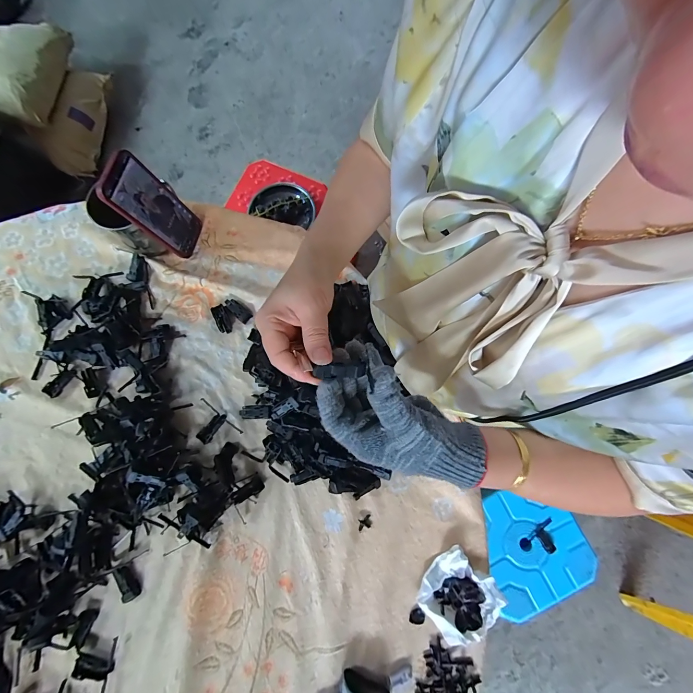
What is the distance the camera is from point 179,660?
0.434 meters

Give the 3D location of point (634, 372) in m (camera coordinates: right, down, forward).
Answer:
(0.166, 0.015, 0.183)

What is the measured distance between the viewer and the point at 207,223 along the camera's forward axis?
568 millimetres

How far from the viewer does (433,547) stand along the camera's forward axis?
1.536 feet

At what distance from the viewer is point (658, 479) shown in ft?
0.789

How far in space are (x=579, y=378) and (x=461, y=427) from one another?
111 millimetres

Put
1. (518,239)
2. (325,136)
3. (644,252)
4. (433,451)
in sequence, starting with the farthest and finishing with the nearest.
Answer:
(325,136) → (433,451) → (518,239) → (644,252)

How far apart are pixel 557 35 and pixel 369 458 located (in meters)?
0.278

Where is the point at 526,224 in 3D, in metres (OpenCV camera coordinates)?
(0.106, -0.072, 0.188)

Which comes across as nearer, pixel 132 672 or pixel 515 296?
pixel 515 296

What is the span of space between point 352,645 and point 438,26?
65.8 centimetres

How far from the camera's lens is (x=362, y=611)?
44.8 cm

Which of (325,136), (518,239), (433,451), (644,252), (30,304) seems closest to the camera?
(644,252)

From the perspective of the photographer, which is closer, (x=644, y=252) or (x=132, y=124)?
(x=644, y=252)

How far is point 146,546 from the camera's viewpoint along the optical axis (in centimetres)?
46.9

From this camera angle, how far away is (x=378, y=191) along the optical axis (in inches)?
13.03

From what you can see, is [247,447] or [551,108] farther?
[247,447]

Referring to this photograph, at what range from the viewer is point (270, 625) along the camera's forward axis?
0.450 meters

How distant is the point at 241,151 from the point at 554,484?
1806 millimetres

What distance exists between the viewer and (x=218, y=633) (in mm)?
448

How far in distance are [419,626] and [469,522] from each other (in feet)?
0.514

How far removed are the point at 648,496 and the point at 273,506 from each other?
0.433m

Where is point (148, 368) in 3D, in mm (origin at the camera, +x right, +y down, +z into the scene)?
(-306, 34, 494)
